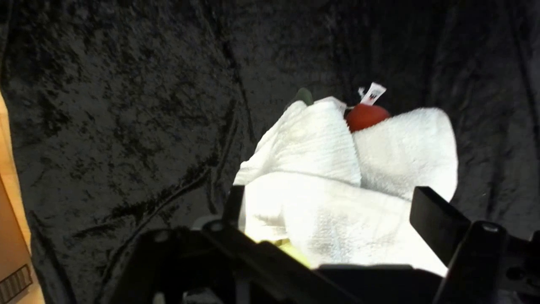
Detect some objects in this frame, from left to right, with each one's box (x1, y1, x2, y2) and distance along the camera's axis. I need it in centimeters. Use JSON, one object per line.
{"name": "brown cardboard box", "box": [0, 95, 44, 304], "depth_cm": 48.9}
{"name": "dark green object", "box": [285, 87, 314, 110], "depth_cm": 38.9}
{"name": "red ball", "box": [346, 104, 390, 133], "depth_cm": 35.8}

